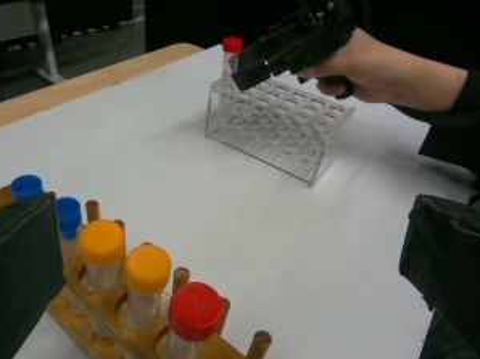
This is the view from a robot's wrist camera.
Sweeping your gaze from the left side of the picture, which of the blue cap at (68, 205) or the red cap at (194, 313) would you notice earlier?
the blue cap
Always grabbing the leftmost remaining item in view, which of the blue cap at (68, 205) or the red cap at (194, 313) gets picked second?
the red cap
